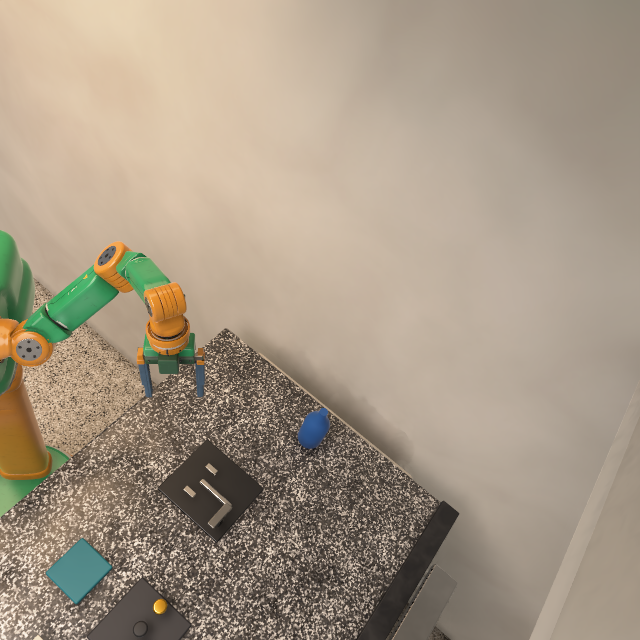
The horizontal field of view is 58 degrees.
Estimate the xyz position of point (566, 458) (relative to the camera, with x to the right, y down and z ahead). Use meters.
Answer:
(0.525, 0.295, 1.234)

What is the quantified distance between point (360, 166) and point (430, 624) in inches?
38.09

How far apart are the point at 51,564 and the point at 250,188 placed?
0.897 meters

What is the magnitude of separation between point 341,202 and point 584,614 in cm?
88.9

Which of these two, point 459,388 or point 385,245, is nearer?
point 385,245

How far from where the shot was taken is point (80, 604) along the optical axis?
112.9 centimetres

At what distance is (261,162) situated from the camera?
127.1 centimetres

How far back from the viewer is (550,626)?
0.521 m

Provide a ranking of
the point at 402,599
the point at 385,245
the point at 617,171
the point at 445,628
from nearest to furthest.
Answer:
the point at 617,171 → the point at 385,245 → the point at 402,599 → the point at 445,628

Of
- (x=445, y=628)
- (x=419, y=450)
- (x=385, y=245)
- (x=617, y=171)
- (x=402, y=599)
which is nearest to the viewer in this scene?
(x=617, y=171)

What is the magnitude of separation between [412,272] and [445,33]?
0.462 m

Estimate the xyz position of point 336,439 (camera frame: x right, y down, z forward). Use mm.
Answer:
(42, 302, 1464)

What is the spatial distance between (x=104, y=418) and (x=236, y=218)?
4.092 feet

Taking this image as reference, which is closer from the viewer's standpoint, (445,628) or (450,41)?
(450,41)

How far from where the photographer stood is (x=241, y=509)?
1300 millimetres

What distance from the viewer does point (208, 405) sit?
1432 millimetres

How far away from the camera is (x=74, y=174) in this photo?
71.20 inches

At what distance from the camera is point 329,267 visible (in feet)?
4.387

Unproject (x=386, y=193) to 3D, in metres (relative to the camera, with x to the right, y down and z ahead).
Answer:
(0.128, -0.243, 1.112)

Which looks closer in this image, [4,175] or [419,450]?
[419,450]

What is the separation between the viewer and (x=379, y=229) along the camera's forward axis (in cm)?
117.7

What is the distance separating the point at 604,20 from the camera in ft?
2.426

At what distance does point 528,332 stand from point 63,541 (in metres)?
1.019
